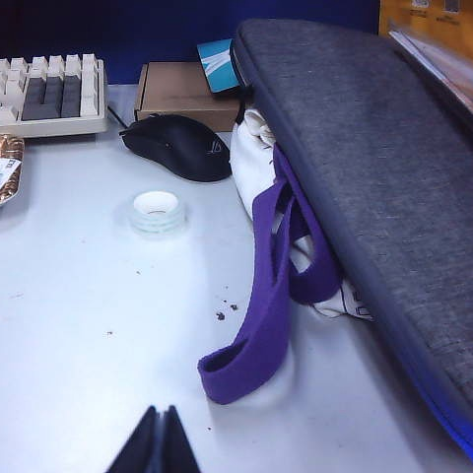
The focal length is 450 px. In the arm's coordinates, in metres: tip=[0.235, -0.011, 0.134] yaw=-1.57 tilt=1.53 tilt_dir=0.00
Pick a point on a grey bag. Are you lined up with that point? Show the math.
Grey bag: pixel (374, 168)
Spot straight below the gripper: below the image
Gap right in the image ≈ 0.110 m
Gap up in the image ≈ 0.197 m
Image right, in the arm's axes = (cos(yaw), sin(yaw)) = (cos(-1.57), sin(-1.57)) = (0.001, -1.000)
Image up, in the arm's axes = (-sin(yaw), cos(yaw)) = (1.000, 0.001)
Move = gap right × image right + gap up × image up = 0.110 × (0.001, -1.000) + 0.197 × (1.000, 0.001) = (0.197, -0.110) m
Goal = tip + move = (0.235, -0.011) + (0.197, -0.110) = (0.432, -0.121) m
Distance to move = √(0.197² + (-0.110)²) = 0.226 m
Lined up (within 0.02 m)? 0.226 ≥ 0.02, so no
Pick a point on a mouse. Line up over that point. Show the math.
Mouse: pixel (178, 147)
Spot straight below the gripper: below the image
Gap right in the image ≈ -0.023 m
Gap up in the image ≈ 0.337 m
Image right, in the arm's axes = (cos(yaw), sin(yaw)) = (cos(-1.57), sin(-1.57)) = (0.001, -1.000)
Image up, in the arm's axes = (-sin(yaw), cos(yaw)) = (1.000, 0.001)
Move = gap right × image right + gap up × image up = -0.023 × (0.001, -1.000) + 0.337 × (1.000, 0.001) = (0.337, 0.023) m
Goal = tip + move = (0.235, -0.011) + (0.337, 0.023) = (0.572, 0.012) m
Distance to move = √(0.337² + 0.023²) = 0.338 m
Already lined up (within 0.02 m)? 0.338 ≥ 0.02, so no
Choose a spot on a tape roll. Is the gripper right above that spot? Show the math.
Tape roll: pixel (156, 209)
Spot straight below the gripper: below the image
Gap right in the image ≈ -0.037 m
Gap up in the image ≈ 0.256 m
Image right, in the arm's axes = (cos(yaw), sin(yaw)) = (cos(-1.57), sin(-1.57)) = (0.001, -1.000)
Image up, in the arm's axes = (-sin(yaw), cos(yaw)) = (1.000, 0.001)
Move = gap right × image right + gap up × image up = -0.037 × (0.001, -1.000) + 0.256 × (1.000, 0.001) = (0.256, 0.037) m
Goal = tip + move = (0.235, -0.011) + (0.256, 0.037) = (0.491, 0.026) m
Distance to move = √(0.256² + 0.037²) = 0.259 m
Lined up (within 0.02 m)? 0.259 ≥ 0.02, so no
